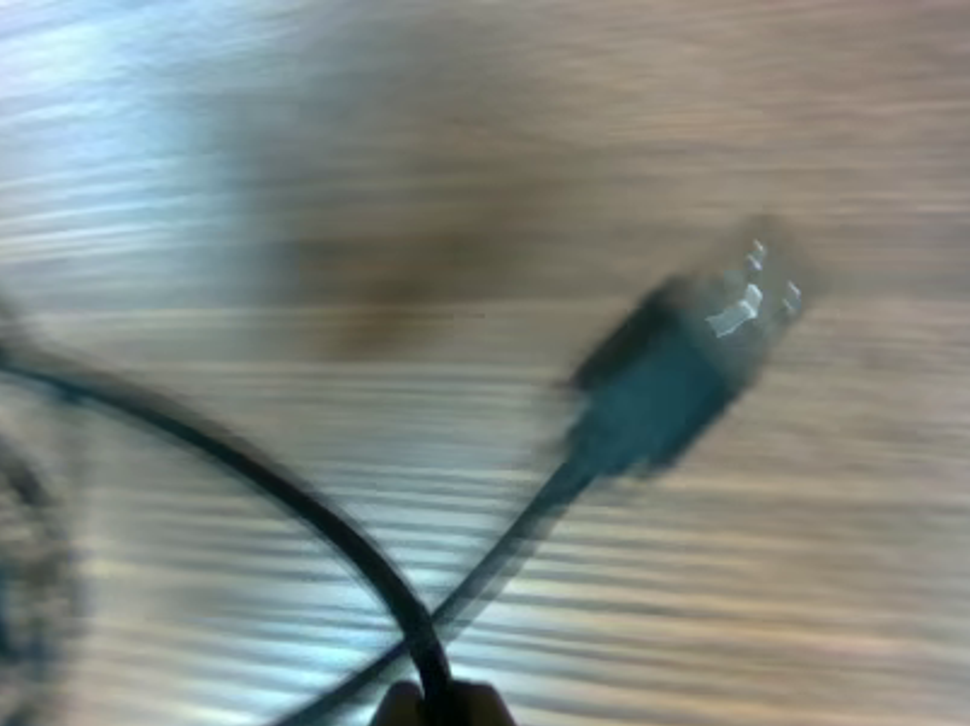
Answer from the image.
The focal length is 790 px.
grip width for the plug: 2.5 cm.
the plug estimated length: 5.6 cm.
